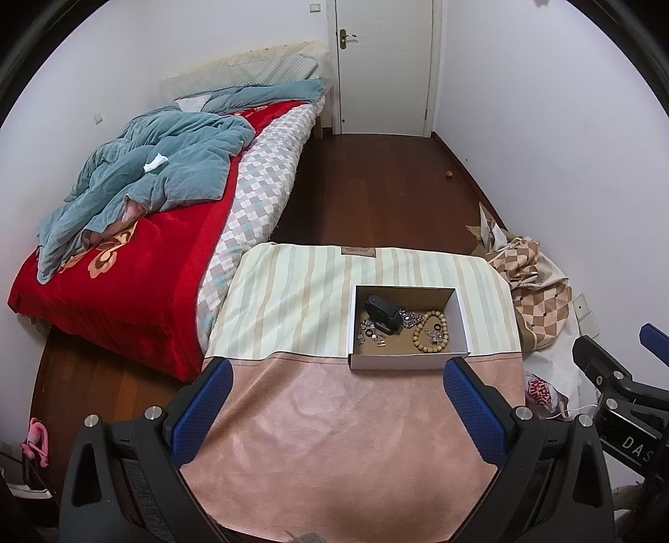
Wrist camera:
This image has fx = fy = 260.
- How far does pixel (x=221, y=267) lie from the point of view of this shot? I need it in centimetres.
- roughly 49.7cm
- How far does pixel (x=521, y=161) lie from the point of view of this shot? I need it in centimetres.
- roughly 89.6cm
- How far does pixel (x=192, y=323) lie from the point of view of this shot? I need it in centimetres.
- roughly 43.2cm
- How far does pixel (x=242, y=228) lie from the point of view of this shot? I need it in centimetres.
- roughly 58.7cm
